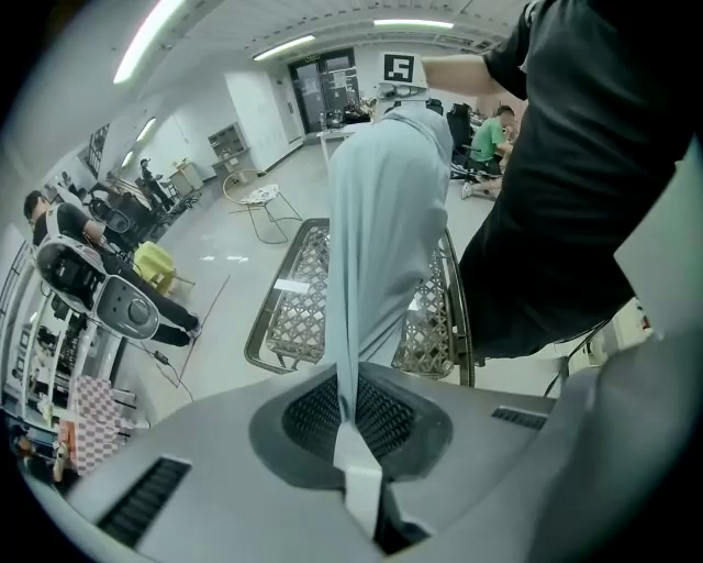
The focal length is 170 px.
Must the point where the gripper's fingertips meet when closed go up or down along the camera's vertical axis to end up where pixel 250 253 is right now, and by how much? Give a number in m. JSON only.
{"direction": "up", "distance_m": 0.371}

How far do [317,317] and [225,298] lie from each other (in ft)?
4.728

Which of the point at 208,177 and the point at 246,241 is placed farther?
the point at 208,177

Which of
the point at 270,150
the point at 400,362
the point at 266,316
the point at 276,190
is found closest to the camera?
the point at 400,362

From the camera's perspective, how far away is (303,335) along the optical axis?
17.85 inches

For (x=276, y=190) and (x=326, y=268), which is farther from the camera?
(x=276, y=190)

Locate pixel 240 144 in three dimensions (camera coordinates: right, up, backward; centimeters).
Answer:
(-219.6, 279.4, -242.7)

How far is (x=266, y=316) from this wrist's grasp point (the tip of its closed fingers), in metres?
0.479

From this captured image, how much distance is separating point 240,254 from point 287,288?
1.597 m

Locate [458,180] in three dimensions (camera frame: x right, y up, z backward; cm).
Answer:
(178.4, 163.0, -213.8)

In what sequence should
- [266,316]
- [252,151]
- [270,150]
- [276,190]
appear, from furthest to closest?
[270,150] > [252,151] > [276,190] > [266,316]

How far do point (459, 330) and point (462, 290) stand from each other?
0.409ft

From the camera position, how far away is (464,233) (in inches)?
60.74

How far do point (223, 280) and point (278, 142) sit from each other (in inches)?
152.76

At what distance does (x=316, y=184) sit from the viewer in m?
2.389

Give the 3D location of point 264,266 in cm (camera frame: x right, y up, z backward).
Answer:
(-83.8, 15.1, -155.1)

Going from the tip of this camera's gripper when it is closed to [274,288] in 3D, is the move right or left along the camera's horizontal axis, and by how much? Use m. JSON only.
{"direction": "left", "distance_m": 0.267}

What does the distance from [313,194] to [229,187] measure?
2607 millimetres

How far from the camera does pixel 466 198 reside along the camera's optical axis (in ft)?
6.151

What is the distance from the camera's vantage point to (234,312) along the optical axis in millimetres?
1307

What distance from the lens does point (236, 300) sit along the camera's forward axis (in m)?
1.374

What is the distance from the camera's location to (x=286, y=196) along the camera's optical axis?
2.305 meters

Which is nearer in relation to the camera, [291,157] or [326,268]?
[326,268]

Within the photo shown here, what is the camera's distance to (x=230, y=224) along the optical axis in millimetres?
2133

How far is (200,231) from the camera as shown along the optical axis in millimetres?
2231

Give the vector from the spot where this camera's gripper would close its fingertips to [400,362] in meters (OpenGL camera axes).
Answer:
(0.122, -0.148, -0.269)
